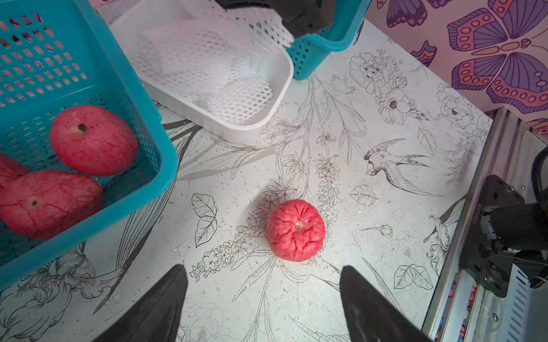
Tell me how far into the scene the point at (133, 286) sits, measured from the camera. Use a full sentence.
In camera coordinates, the point at (133, 286) has a depth of 22.1 cm.

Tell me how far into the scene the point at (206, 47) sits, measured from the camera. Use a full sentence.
In camera coordinates, the point at (206, 47) has a depth of 25.0 cm.

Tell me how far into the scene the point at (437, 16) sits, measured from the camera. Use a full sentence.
In camera coordinates, the point at (437, 16) has a depth of 43.3 cm.

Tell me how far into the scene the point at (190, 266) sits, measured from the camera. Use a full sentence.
In camera coordinates, the point at (190, 266) has a depth of 23.8 cm.

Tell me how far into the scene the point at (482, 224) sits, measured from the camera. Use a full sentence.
In camera coordinates, the point at (482, 224) has a depth of 32.1 cm.

